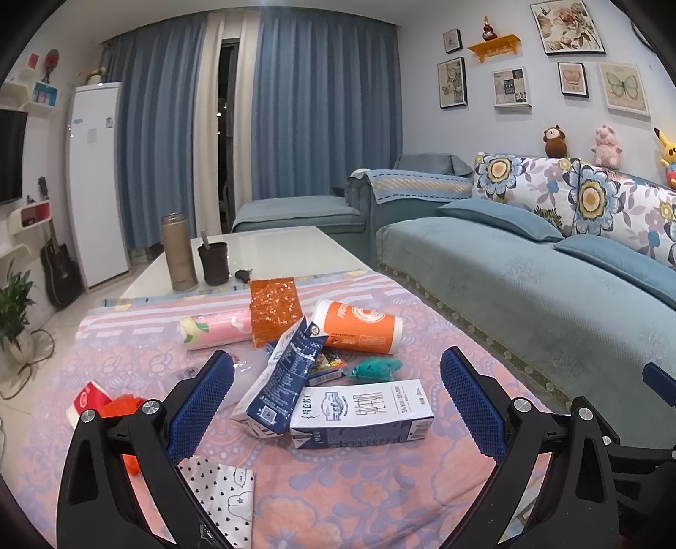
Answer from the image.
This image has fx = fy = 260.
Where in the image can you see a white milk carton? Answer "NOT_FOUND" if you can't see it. (361, 415)
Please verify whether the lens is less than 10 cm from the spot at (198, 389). yep
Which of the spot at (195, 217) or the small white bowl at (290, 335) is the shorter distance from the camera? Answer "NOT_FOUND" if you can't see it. NOT_FOUND
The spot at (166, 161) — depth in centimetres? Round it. 174
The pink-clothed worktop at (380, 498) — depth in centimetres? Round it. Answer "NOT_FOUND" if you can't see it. 16
